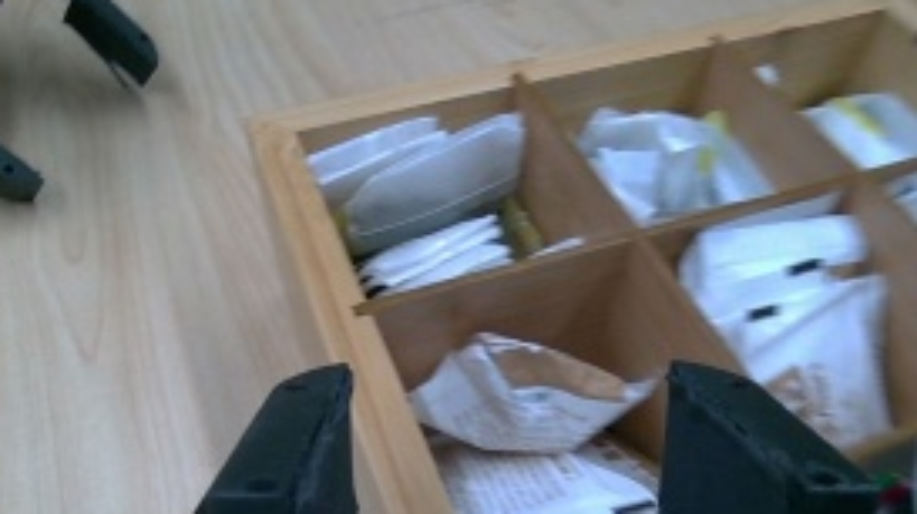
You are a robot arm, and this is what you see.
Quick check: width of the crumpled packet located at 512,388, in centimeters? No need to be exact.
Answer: I'd say 3 cm.
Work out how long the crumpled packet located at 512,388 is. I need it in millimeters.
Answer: Estimated 47 mm.
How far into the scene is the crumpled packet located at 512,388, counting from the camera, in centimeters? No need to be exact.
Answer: Somewhere near 18 cm.
